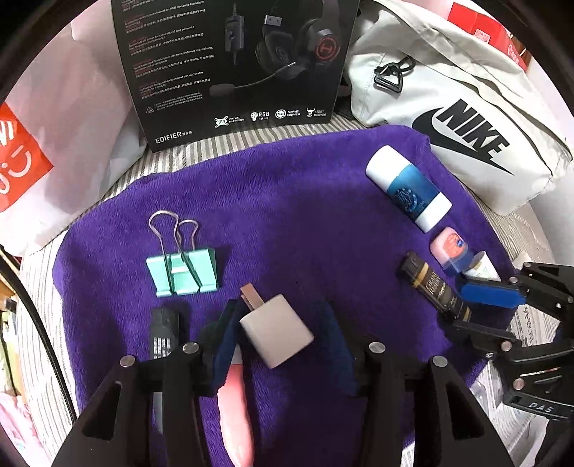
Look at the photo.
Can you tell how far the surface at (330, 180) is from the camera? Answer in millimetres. 175
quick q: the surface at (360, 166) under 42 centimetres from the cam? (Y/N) Y
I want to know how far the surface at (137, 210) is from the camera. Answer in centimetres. 12.6
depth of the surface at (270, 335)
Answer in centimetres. 9.7
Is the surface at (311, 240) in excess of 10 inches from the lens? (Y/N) N
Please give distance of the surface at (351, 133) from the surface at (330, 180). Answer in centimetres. 4.8
